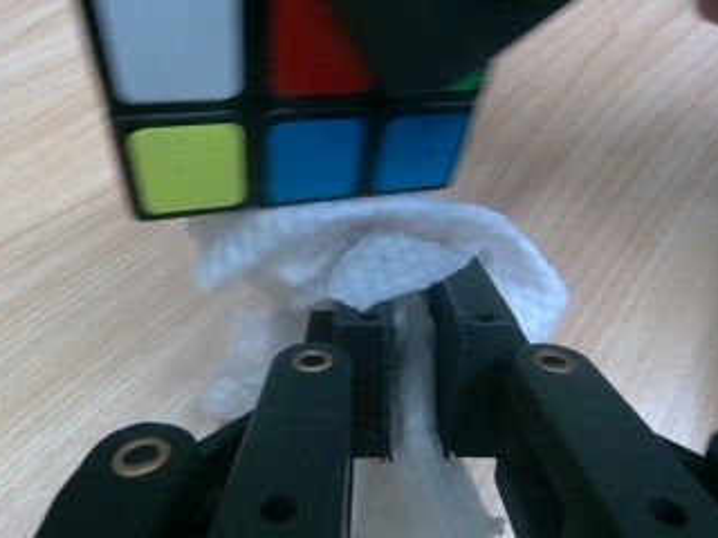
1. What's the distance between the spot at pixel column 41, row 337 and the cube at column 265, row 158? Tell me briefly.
Looks like 0.115 meters.
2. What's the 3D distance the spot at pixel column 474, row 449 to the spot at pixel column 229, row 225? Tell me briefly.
Best guess: 0.061 meters.
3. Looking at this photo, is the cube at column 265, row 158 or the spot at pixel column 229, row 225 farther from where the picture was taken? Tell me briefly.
Probably the spot at pixel column 229, row 225.
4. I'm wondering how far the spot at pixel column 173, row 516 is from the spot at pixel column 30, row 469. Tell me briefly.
Close to 0.101 meters.
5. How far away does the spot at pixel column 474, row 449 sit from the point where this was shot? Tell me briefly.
It's roughly 0.073 meters from the lens.
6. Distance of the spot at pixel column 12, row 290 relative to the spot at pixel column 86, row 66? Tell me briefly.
Straight line: 0.123 meters.
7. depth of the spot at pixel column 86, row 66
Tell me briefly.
Looks like 0.223 meters.
